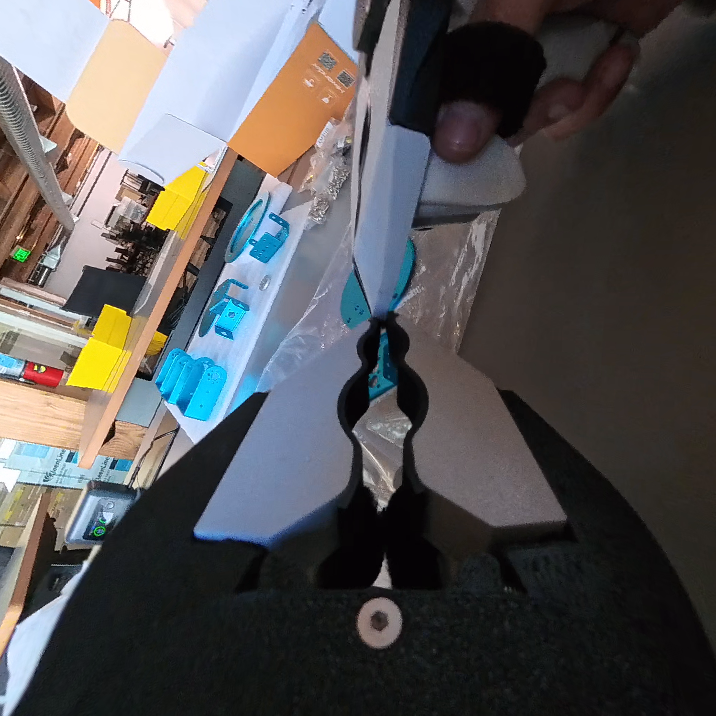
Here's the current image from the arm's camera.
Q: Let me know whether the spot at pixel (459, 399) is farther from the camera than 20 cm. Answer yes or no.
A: No
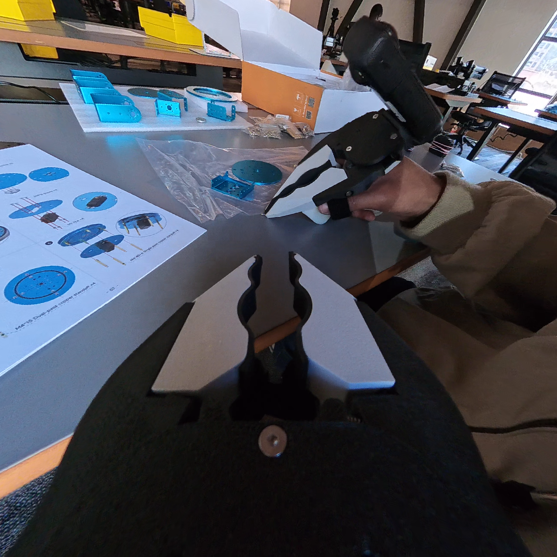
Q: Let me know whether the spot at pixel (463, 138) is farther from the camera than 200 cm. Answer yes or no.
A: Yes
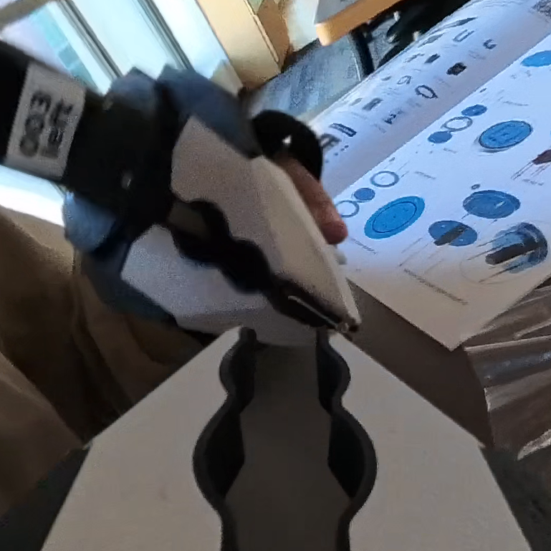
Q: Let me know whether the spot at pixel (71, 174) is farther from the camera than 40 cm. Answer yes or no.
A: No
